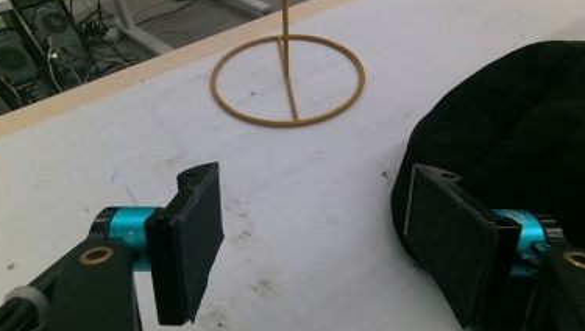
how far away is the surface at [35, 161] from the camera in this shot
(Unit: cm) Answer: 27.2 centimeters
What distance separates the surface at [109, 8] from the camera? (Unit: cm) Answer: 163.9 centimeters
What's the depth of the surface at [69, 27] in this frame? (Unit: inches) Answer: 48.9 inches
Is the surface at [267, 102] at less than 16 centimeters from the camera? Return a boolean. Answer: false
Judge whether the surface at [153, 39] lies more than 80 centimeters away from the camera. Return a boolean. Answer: true
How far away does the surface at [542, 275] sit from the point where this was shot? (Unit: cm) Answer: 6.6 centimeters
